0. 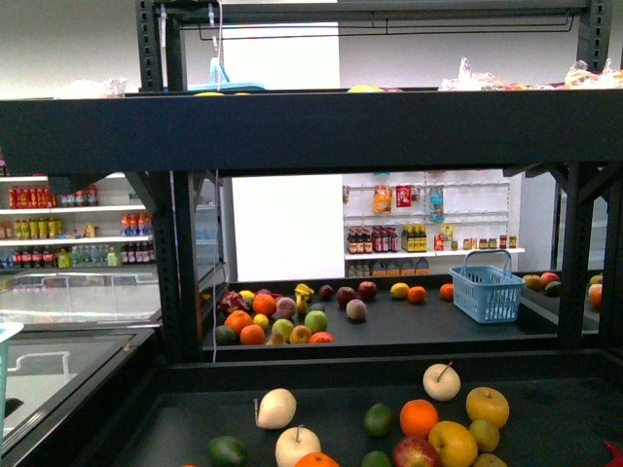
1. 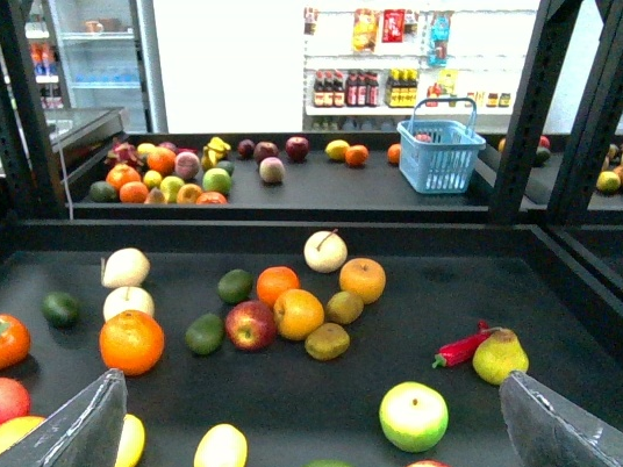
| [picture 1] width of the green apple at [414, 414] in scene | 0.08 m |
